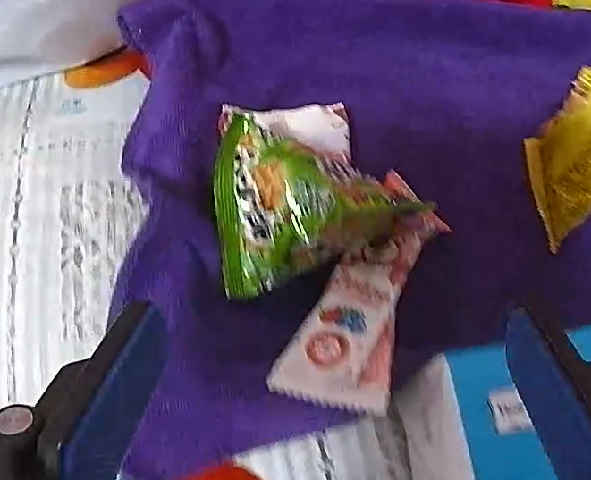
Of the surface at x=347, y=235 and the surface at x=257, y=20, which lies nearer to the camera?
The surface at x=347, y=235.
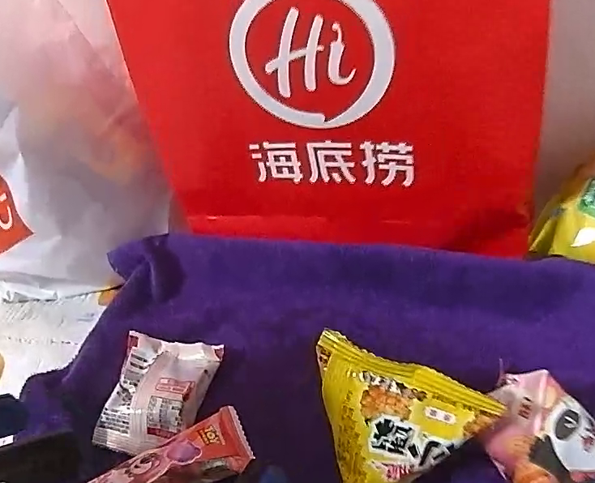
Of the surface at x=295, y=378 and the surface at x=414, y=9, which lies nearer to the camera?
The surface at x=414, y=9.
